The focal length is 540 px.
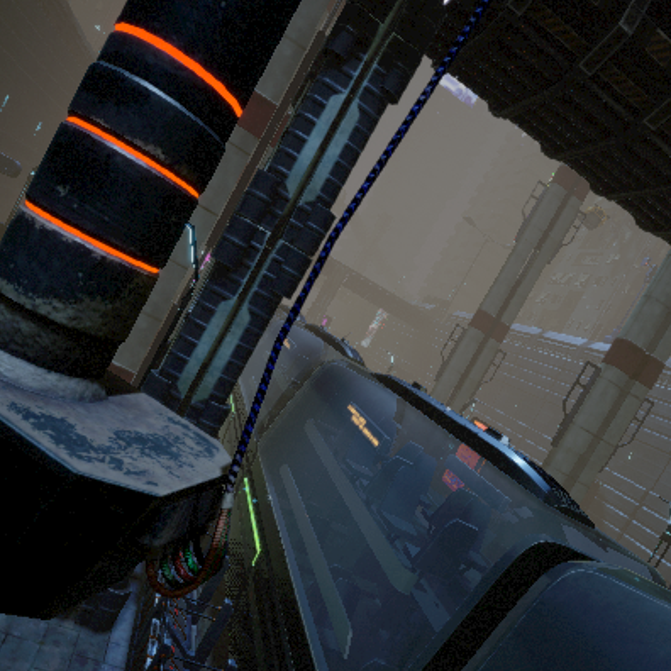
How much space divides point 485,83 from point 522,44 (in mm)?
1302

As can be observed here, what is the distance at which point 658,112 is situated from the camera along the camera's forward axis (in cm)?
807

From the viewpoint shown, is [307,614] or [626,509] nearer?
[307,614]

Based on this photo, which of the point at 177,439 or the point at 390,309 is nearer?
the point at 177,439

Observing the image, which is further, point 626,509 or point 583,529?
point 583,529

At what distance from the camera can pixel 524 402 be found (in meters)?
44.0

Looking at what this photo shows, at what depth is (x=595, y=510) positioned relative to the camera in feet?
107

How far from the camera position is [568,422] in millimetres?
20333

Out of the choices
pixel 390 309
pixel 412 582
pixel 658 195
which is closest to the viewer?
pixel 412 582

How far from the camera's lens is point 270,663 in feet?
21.8

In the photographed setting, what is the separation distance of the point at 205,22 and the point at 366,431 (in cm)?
736

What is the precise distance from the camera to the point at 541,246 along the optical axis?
99.9 ft

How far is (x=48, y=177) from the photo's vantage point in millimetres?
960

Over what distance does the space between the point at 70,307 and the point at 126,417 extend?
0.80ft

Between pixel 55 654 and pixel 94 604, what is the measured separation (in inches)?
29.8

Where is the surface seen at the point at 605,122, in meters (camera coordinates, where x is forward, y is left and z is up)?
(8.57, -4.16, 3.24)

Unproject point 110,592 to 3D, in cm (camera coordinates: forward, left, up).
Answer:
(731, 312, -358)

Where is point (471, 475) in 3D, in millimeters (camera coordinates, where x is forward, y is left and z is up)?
(8960, -2283, -2368)

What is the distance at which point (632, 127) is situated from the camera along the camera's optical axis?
8.40 m

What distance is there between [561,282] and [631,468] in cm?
4469

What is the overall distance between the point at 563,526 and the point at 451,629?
732 inches

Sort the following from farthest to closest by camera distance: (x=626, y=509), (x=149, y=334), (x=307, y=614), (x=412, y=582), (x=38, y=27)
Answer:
1. (x=626, y=509)
2. (x=38, y=27)
3. (x=149, y=334)
4. (x=307, y=614)
5. (x=412, y=582)

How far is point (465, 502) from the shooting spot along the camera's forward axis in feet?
26.5
